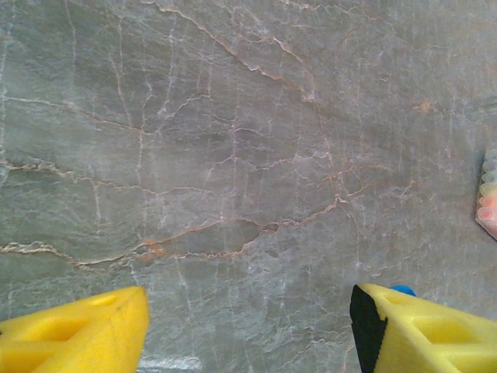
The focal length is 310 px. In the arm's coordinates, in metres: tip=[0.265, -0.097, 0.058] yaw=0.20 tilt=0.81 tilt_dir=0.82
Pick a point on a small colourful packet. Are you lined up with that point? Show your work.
Small colourful packet: pixel (487, 192)
Where the gripper would land if it went straight down: (176, 267)
Offset right in the image ≈ 0.388 m
Offset up in the image ≈ 0.019 m
Image right, in the arm's axes = (cos(yaw), sin(yaw)) = (cos(0.20), sin(0.20)) = (0.980, 0.199)
Image up, in the arm's axes = (-sin(yaw), cos(yaw)) = (-0.199, 0.980)
Move = offset right × image right + offset up × image up = 0.388 × (0.980, 0.199) + 0.019 × (-0.199, 0.980) = (0.376, 0.096) m
Target = tip + move = (0.265, -0.097) + (0.376, 0.096) = (0.641, -0.001) m
Distance to move = √(0.376² + 0.096²) = 0.388 m
Lined up (within 0.02 m)? 0.388 ≥ 0.02, so no
